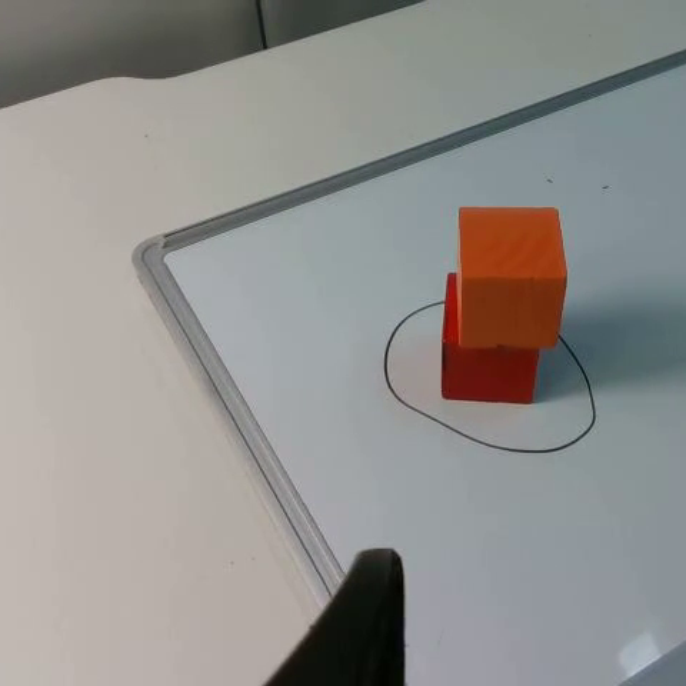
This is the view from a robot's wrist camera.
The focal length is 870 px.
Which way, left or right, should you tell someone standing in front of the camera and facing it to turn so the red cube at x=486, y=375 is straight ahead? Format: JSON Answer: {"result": "left"}
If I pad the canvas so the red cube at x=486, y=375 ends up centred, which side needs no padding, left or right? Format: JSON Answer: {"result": "left"}
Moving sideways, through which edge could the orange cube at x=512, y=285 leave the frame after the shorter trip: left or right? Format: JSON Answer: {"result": "right"}
